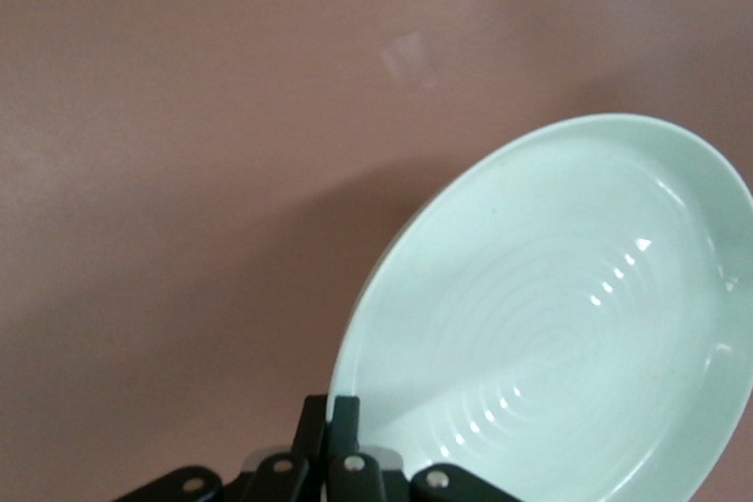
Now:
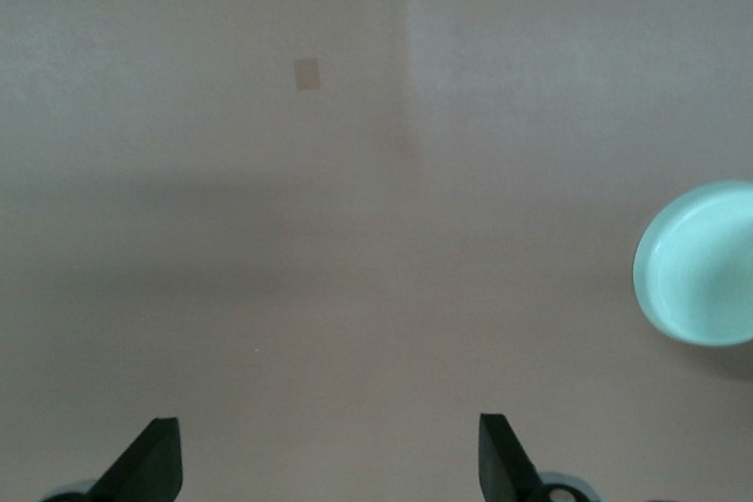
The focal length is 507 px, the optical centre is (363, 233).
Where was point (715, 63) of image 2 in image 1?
out of view
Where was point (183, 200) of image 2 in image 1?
[280, 355]
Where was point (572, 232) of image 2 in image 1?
out of view
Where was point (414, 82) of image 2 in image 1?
[598, 8]
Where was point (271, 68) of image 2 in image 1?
[347, 83]
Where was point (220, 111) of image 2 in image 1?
[287, 192]
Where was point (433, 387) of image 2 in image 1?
[748, 456]
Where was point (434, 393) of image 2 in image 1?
[752, 462]
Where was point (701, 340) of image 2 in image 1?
out of view
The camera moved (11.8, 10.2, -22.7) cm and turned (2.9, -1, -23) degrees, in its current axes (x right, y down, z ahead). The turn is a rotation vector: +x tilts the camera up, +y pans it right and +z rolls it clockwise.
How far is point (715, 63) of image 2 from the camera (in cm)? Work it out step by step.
Same point in image 1: out of view, so can't triangulate
Depth ~ 49.2 cm
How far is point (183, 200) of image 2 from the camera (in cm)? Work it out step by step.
Same point in image 1: (280, 355)
Lens distortion: small
With the camera's turn undone = (280, 355) rotated by (-2.9, 1, 23) degrees = (241, 340)
Parallax in y = 340 - 200 = 140 px
Pixels from centre = 340 - 233 = 107 px
Depth = (focal length * move down - pixels from centre * move ahead) / parallax = (507 * 10.2 - 107 * (-22.7)) / 140 = (5171.4 - (-2428.9)) / 140 = 7600.3 / 140 = 54.3 cm
